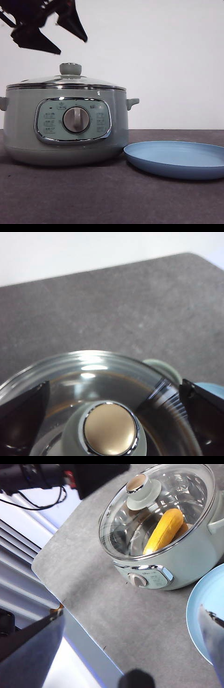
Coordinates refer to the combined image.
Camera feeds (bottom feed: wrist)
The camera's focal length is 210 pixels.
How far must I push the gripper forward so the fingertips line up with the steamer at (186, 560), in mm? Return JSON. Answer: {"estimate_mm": 229}
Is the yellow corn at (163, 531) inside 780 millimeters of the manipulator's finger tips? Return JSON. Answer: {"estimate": true}
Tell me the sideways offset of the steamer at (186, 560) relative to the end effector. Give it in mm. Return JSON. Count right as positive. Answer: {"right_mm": 91}
